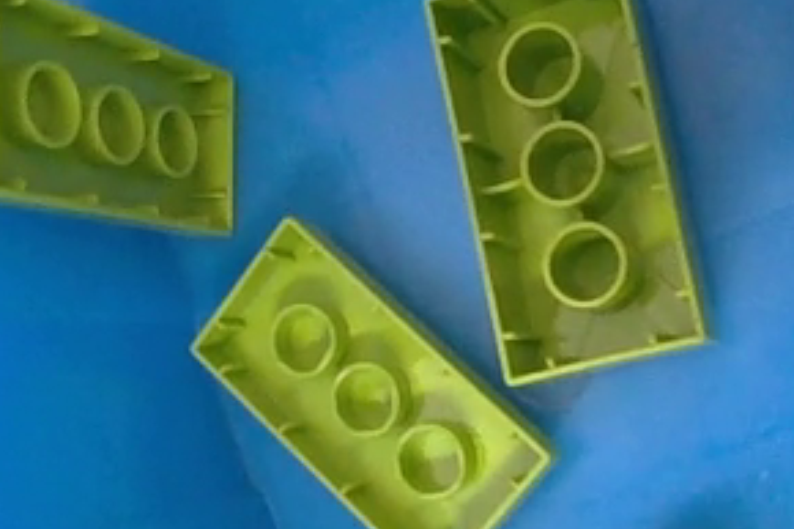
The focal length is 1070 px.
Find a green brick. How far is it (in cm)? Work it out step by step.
Pixel: (72, 116)
Opposite edges: (68, 208), (97, 18)
Size in pixels = sqrt((97 - 68)^2 + (208 - 18)^2) = 192 px
Actual size: about 3.1 cm
Distance from the camera = focal length * actual size / size in pixels = 1070 * 3.1 / 192 = 17.3 cm
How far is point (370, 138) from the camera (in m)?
0.199
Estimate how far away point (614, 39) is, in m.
0.167
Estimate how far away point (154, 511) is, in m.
0.177
